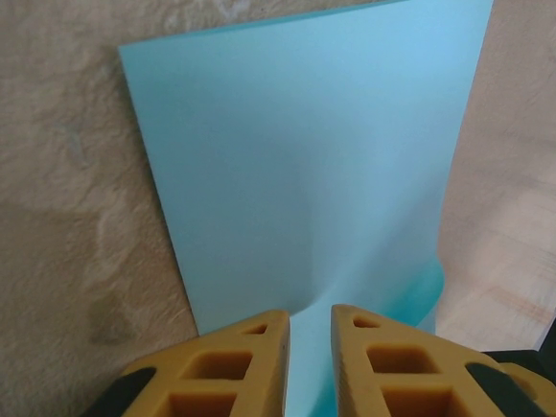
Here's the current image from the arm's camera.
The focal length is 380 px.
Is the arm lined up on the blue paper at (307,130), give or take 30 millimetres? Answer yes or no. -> no
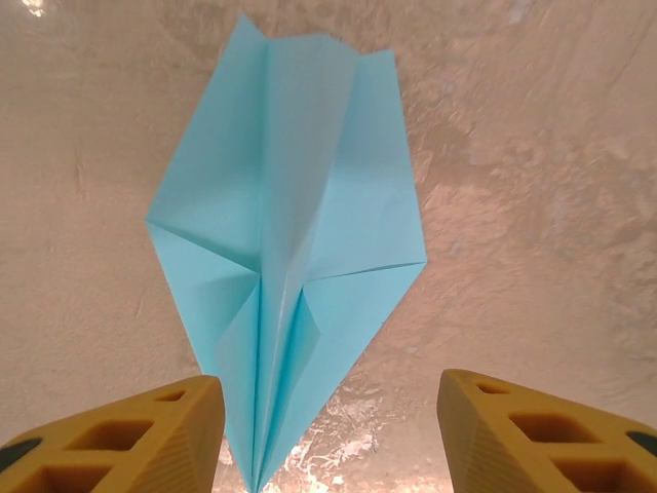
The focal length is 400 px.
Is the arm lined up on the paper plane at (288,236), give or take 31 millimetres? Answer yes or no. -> yes
